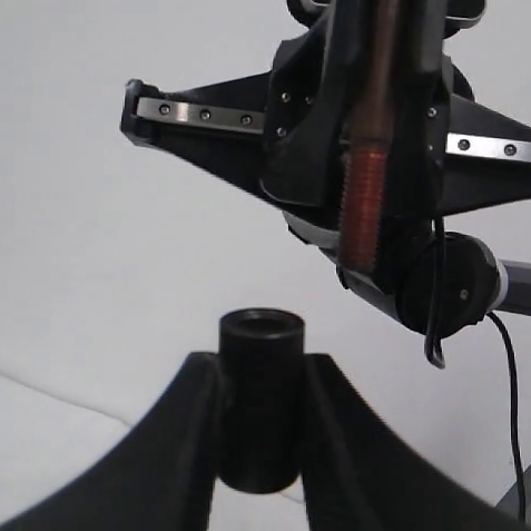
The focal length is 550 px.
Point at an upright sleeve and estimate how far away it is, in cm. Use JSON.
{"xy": [262, 409], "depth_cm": 10.4}
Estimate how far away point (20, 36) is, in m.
0.68
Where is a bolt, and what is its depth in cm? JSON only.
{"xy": [363, 196], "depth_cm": 12.5}
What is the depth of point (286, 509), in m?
0.73
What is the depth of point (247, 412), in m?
0.10
